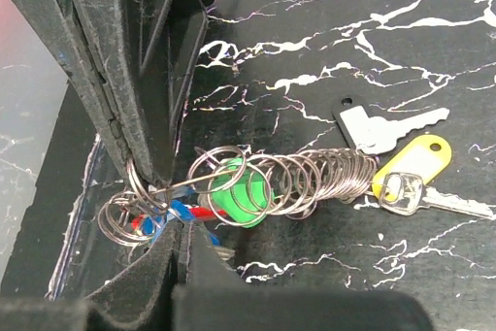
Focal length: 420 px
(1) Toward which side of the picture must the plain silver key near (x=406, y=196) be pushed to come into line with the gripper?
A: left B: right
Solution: A
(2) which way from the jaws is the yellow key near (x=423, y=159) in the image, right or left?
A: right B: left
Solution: A
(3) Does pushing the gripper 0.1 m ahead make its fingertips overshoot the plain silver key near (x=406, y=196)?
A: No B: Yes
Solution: B
